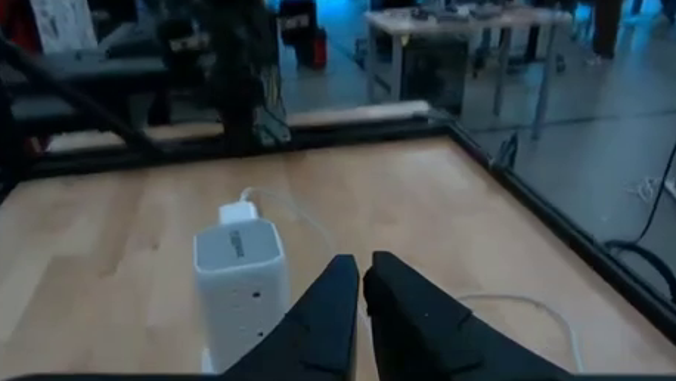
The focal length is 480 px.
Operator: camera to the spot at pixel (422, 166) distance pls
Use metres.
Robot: 0.77 m
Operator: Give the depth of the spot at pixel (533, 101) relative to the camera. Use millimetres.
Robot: 3927 mm
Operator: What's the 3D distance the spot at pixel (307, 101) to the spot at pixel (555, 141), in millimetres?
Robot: 1798 mm
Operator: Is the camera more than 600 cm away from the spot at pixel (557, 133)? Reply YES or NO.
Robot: NO
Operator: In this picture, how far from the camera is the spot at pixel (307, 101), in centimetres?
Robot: 376 cm
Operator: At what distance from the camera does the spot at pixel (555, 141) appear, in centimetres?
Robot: 324 cm
